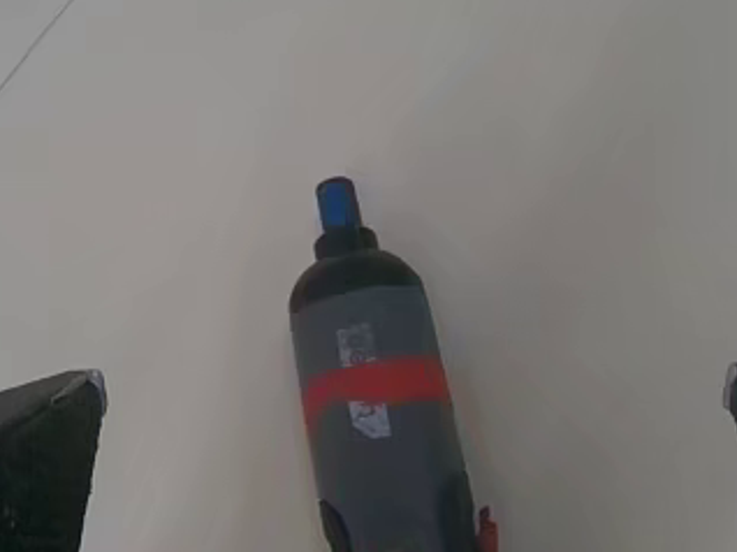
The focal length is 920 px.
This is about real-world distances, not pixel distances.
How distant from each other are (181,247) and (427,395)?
0.088m

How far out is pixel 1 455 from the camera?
7.2 cm

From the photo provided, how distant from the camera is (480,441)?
0.671 ft

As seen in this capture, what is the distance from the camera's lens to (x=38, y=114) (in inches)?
10.78

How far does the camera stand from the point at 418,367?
0.190 m

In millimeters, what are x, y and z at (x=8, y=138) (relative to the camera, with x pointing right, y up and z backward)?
(-107, 41, -273)

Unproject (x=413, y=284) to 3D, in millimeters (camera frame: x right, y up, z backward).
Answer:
(10, -2, -203)

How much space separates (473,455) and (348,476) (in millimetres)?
35

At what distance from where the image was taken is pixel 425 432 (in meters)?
0.183

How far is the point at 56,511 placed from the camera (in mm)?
85

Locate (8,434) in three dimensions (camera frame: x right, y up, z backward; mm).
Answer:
(-30, -13, -75)

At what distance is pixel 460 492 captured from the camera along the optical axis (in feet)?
0.592

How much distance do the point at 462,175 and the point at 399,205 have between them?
17 mm

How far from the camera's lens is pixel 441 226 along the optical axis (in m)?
0.229

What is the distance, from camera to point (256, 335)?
0.226 m
